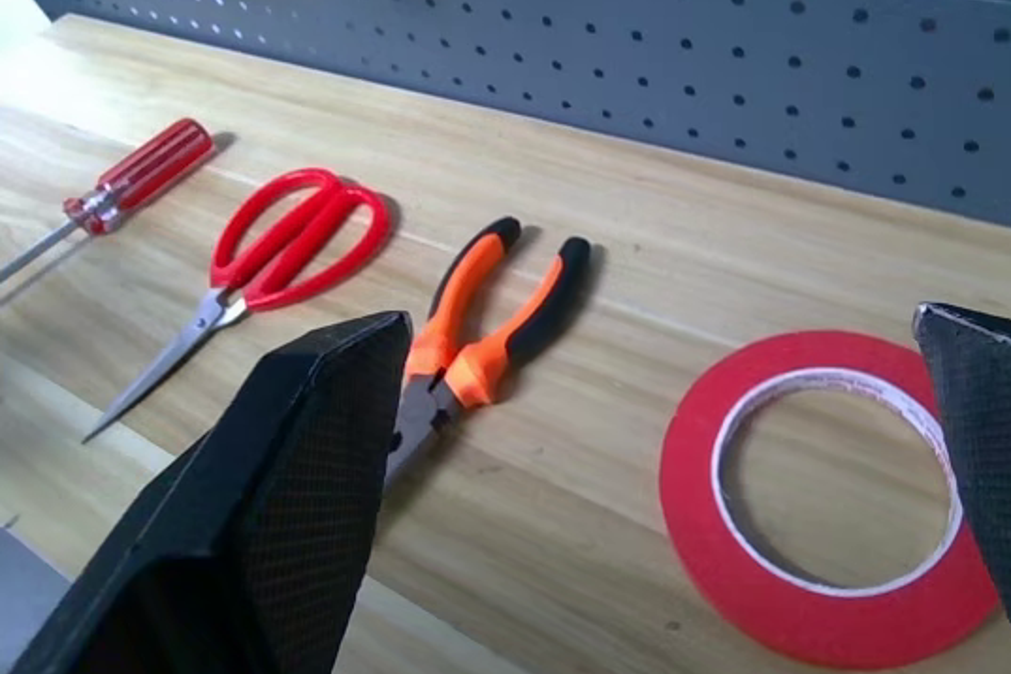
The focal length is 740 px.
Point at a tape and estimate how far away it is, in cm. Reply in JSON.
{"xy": [868, 627], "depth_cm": 21.8}
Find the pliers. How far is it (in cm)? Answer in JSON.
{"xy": [449, 377], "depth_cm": 29.0}
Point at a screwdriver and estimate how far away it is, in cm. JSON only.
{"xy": [181, 145], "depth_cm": 42.9}
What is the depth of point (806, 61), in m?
0.299
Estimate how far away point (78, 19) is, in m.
0.608
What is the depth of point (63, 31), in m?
0.599
